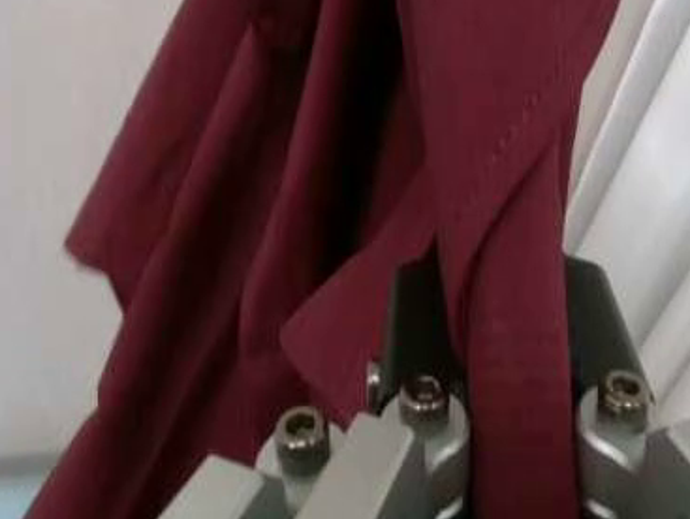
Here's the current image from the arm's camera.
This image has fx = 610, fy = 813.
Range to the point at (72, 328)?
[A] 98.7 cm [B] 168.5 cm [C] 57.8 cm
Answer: [C]
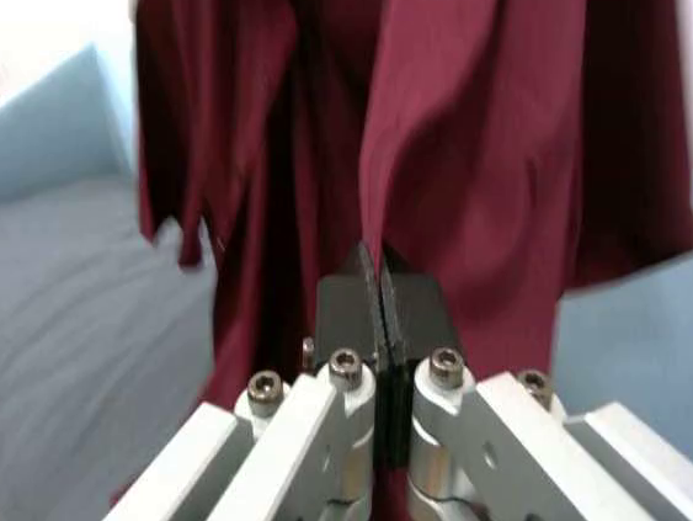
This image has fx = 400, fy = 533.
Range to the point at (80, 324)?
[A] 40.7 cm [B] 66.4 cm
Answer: [B]
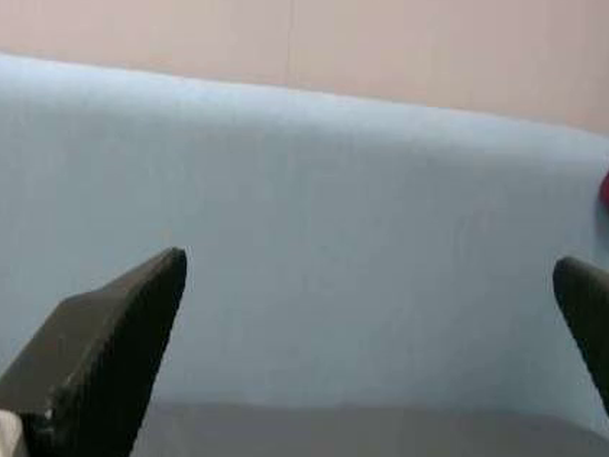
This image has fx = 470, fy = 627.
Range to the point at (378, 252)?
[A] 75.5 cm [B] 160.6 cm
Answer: [A]
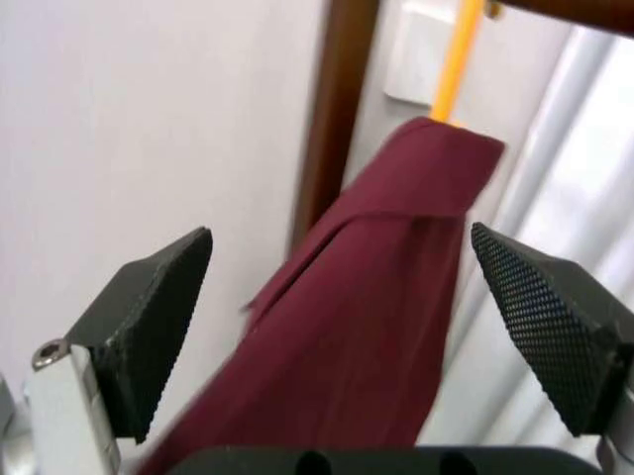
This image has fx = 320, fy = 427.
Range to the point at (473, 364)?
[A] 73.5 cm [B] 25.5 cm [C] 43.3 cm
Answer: [A]
